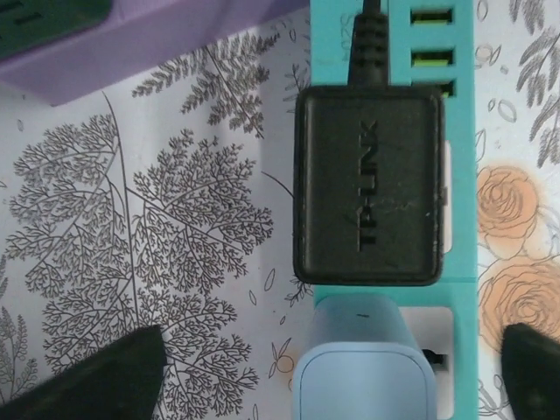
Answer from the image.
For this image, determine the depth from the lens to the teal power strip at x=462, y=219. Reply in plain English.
Roughly 111 millimetres from the viewpoint.
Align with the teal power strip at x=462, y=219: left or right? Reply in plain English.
Going by the photo, right.
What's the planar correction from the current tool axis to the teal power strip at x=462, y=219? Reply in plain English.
Go 39 millimetres to the right and 22 millimetres up.
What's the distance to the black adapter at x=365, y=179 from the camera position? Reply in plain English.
Maybe 64 millimetres.
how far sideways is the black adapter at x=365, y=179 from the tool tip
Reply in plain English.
It's 6 millimetres to the right.
